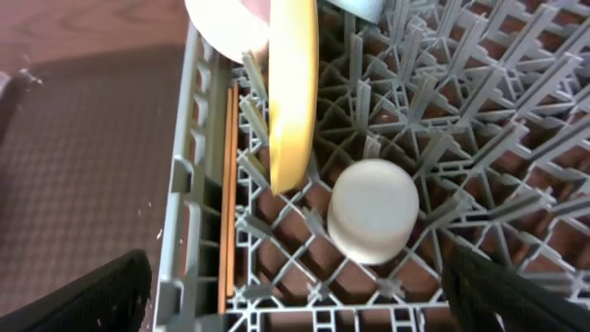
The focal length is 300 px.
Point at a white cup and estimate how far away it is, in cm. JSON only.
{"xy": [374, 211], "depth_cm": 19.9}
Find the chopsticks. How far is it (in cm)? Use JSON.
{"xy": [227, 203], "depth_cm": 30.7}
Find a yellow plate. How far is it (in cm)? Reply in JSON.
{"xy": [292, 92], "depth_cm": 17.7}
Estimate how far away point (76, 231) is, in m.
0.351
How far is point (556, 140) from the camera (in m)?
0.251
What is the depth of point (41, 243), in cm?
35.4
